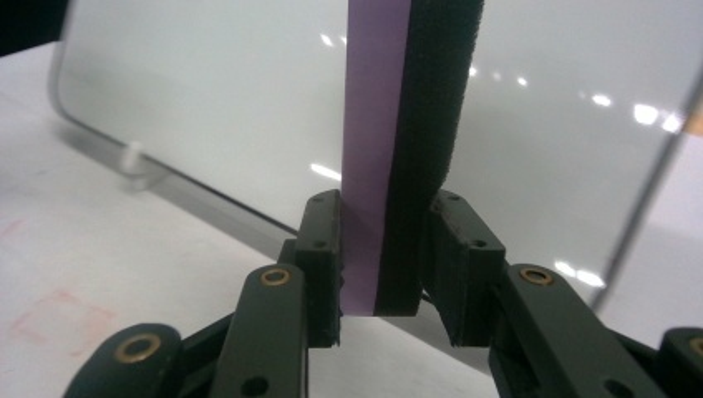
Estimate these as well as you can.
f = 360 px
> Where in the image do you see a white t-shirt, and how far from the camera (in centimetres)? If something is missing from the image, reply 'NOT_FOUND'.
NOT_FOUND
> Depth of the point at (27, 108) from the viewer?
I'd say 33.8 centimetres.
